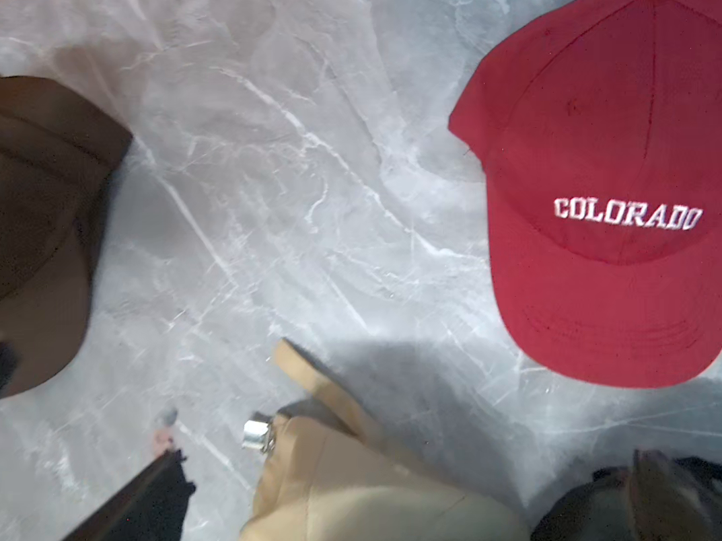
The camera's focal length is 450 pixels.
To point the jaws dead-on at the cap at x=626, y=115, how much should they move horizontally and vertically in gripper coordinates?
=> 0.109 metres right and 0.030 metres up.
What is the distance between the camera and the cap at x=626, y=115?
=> 0.229 metres.
